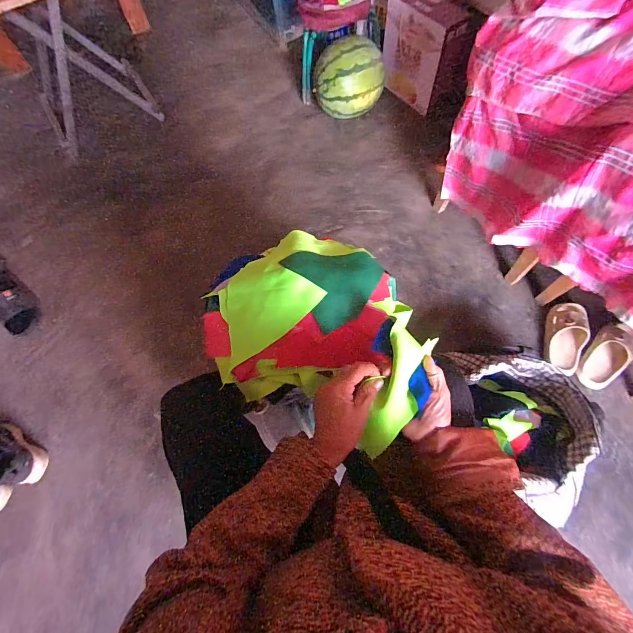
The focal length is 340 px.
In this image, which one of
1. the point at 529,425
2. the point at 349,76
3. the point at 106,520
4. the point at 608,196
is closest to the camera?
the point at 608,196

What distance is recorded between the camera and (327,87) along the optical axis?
4.030ft

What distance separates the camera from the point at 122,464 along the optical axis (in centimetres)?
90.4

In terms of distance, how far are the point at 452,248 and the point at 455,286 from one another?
0.441 feet

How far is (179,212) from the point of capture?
122.9 centimetres

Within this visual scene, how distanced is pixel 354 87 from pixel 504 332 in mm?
981

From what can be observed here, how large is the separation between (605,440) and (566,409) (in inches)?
8.18

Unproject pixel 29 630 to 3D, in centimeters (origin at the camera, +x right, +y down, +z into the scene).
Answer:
(-64.8, 70.9, 76.7)

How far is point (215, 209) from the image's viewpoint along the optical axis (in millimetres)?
1253

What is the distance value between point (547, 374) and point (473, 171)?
562 millimetres

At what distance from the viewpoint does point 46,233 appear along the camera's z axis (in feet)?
3.832

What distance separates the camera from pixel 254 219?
1.230 meters

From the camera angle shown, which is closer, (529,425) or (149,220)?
(529,425)

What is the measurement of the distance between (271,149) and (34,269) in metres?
0.935

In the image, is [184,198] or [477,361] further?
[184,198]

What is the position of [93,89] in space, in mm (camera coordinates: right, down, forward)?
(-797, -811, 1214)

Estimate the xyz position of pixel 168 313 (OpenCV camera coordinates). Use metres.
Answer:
(-0.502, -0.011, 1.148)

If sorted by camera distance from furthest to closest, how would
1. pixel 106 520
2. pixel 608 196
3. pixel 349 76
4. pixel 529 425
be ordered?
pixel 349 76
pixel 106 520
pixel 529 425
pixel 608 196

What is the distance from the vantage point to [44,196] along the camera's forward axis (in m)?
1.193

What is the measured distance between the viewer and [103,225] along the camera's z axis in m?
1.185

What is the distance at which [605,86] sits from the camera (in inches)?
24.07

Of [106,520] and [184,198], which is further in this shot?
[184,198]

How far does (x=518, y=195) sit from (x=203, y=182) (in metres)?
1.053
